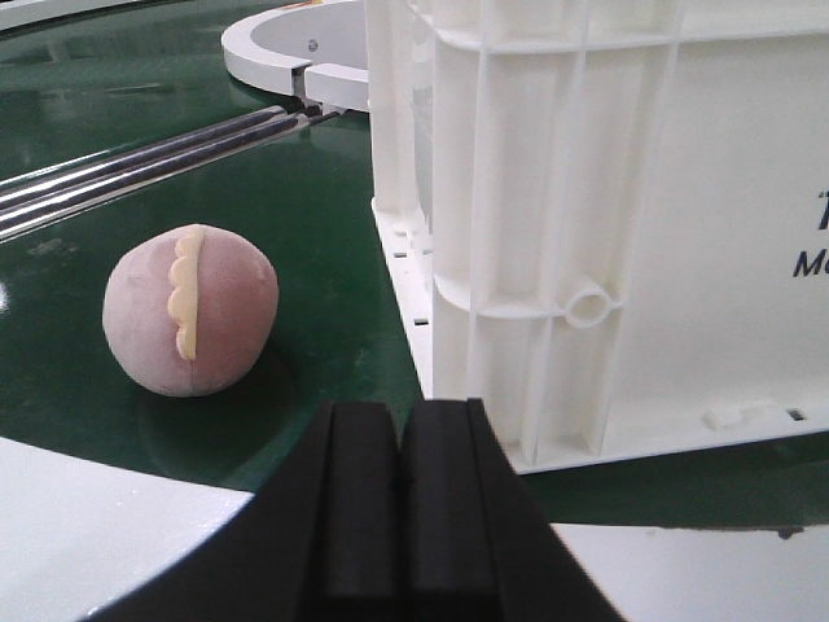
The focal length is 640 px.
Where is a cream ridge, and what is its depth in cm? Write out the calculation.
Location: (189, 309)
Opposite edges: (179, 355), (188, 230)
Size in the image = √((188 - 179)² + (355 - 230)²) = 125 px
Physical size ≈ 5.5 cm
Depth = focal length × physical size / size in the image = 640 × 5.5 / 125 = 28.2 cm
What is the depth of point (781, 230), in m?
0.22
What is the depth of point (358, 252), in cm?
44.2
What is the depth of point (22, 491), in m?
0.27
